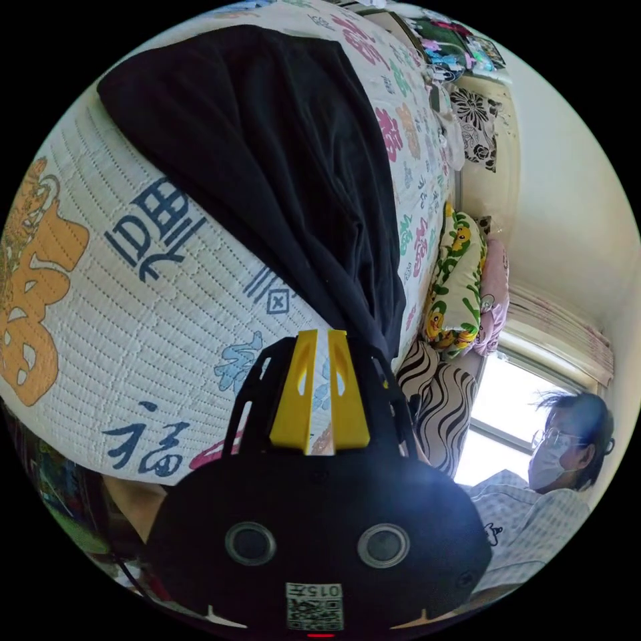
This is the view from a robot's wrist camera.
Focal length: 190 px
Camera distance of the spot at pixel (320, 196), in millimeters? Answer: Approx. 184 millimeters.
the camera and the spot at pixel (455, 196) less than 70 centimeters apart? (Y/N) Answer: N.
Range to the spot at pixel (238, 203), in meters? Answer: Approx. 0.131 meters.
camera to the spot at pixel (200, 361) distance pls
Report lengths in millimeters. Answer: Approx. 169 millimeters.
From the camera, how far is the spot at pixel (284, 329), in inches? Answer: Approx. 9.5 inches.
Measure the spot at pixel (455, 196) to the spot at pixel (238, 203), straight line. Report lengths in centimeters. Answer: Approx. 200.8 centimeters.
